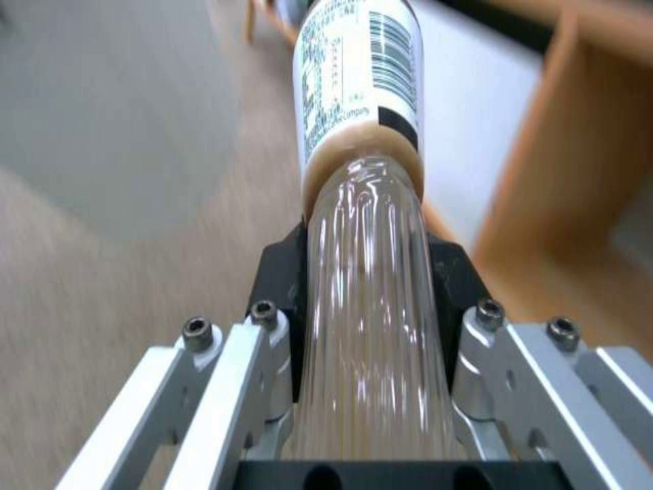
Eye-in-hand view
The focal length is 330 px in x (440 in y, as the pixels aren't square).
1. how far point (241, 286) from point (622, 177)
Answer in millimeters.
about 575 mm
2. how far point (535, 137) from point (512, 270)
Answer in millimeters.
about 153 mm
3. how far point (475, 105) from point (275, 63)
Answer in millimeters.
about 1199 mm
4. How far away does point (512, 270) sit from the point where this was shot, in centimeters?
about 43.8 cm
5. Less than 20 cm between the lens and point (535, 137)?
no
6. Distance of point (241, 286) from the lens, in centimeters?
about 59.3 cm
